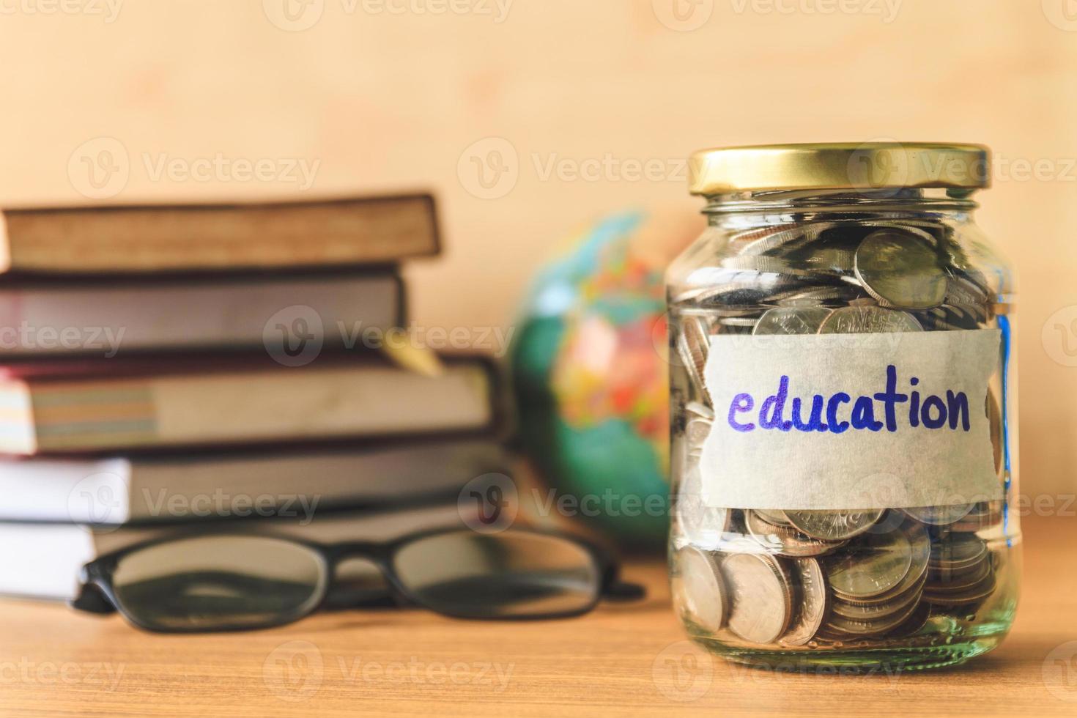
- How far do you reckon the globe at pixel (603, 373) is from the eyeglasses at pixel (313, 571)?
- 11.0 cm
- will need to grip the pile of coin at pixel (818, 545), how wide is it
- 7.0 cm
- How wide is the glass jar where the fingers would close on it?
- 7.4 cm
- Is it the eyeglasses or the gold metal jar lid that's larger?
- the eyeglasses
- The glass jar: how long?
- 11.2 cm
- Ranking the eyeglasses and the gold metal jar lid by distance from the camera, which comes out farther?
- the eyeglasses
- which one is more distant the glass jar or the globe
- the globe
